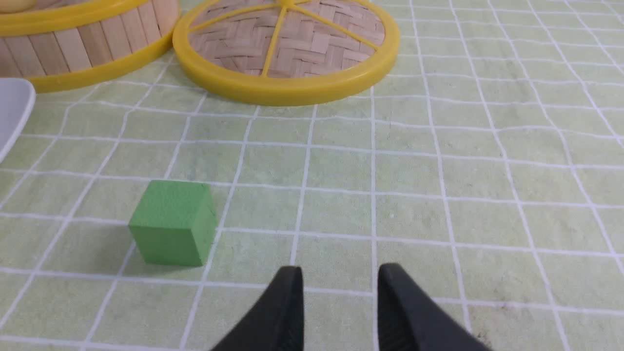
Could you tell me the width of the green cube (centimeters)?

5.1 cm.

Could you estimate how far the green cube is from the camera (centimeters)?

23.4 cm.

